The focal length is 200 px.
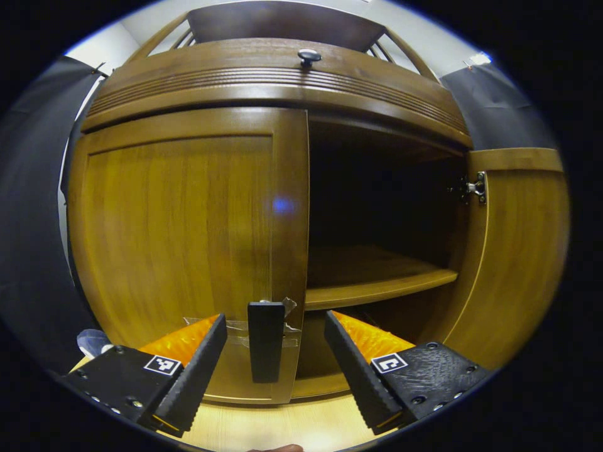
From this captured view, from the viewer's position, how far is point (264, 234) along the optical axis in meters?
0.173

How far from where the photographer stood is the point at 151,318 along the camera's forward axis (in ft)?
0.501

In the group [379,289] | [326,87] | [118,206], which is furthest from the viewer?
[379,289]

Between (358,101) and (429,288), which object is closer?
(358,101)

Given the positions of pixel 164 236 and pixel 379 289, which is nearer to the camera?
pixel 164 236

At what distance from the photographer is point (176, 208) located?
0.149 metres

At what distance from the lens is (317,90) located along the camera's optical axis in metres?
0.156

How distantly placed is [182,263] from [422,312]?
40.6 centimetres

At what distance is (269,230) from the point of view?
0.173 metres

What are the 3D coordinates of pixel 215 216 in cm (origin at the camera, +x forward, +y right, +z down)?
(15.9, -7.3, -0.9)

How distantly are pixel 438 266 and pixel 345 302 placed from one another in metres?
0.202

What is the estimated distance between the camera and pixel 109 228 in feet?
0.422

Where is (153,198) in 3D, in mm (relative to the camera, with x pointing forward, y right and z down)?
(141, -129, -29)

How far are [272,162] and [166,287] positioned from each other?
0.554 feet

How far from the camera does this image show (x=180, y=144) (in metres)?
0.140

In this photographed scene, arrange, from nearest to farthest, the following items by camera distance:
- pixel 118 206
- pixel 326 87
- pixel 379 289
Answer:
pixel 118 206, pixel 326 87, pixel 379 289

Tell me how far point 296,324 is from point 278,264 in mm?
84

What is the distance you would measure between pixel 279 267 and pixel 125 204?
0.165 meters

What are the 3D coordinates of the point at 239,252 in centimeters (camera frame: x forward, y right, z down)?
(16.9, -5.5, 2.6)

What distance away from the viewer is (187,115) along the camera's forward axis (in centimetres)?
13.4

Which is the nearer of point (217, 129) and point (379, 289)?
point (217, 129)

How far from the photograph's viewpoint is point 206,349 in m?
0.086

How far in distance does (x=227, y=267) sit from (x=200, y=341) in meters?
0.086
